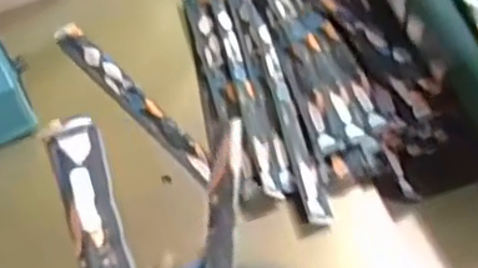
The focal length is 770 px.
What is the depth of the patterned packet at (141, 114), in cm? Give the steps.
Edges: (59, 29), (209, 173)
Real size: about 18.2 cm
Size in pixels = sqrt((209 - 59)^2 + (173 - 29)^2) = 208 px
Distance from the camera = focal length * real size / size in pixels = 770 * 18.2 / 208 = 67.4 cm
